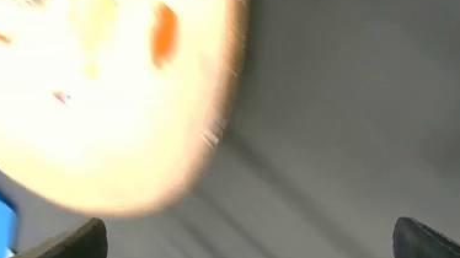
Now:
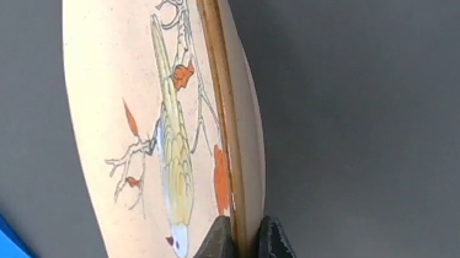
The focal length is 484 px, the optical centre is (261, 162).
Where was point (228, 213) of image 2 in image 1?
moved
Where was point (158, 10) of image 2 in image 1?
out of view
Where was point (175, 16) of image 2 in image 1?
out of view
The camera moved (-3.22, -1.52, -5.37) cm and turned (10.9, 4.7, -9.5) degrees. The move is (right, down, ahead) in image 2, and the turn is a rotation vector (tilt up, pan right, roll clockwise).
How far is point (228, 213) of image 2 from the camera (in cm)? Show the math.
Match in image 1: it moved, so can't triangulate
Depth by eye ≈ 13.0 cm
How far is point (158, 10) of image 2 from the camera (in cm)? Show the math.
Match in image 1: out of view, so can't triangulate
Depth by eye ≈ 18.4 cm
